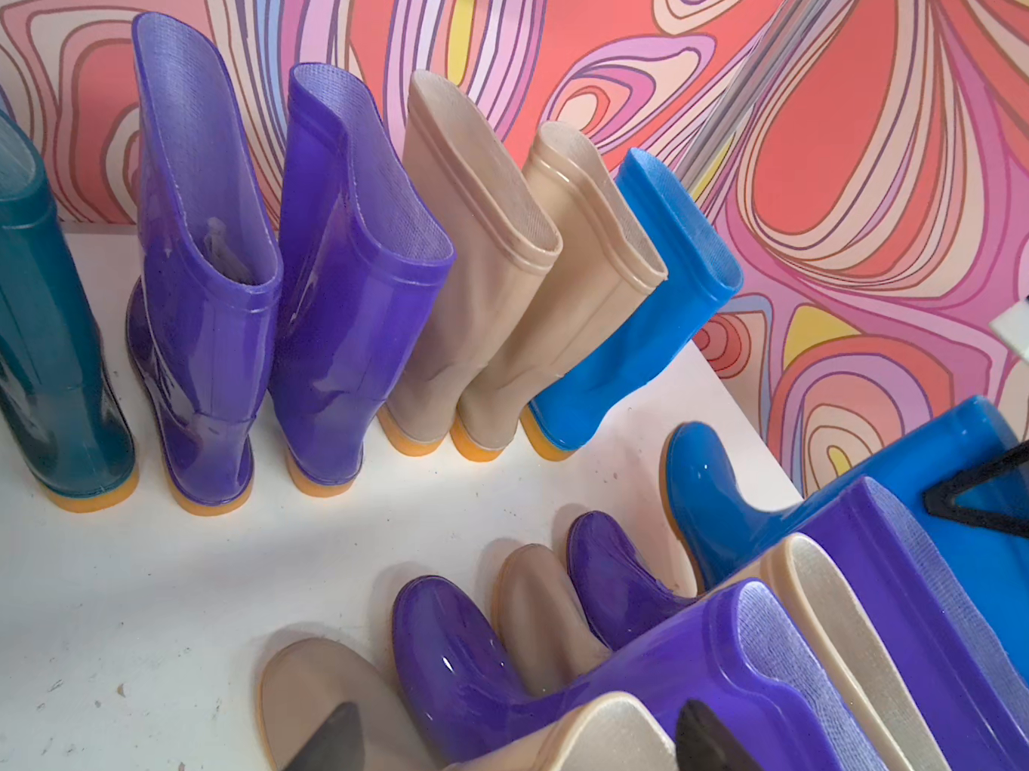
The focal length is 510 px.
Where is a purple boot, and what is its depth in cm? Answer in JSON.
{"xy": [368, 250], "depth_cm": 24.5}
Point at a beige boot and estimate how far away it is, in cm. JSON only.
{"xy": [609, 268], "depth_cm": 36.0}
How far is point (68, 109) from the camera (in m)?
0.442
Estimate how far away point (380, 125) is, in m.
0.288
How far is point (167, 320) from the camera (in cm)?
25.8
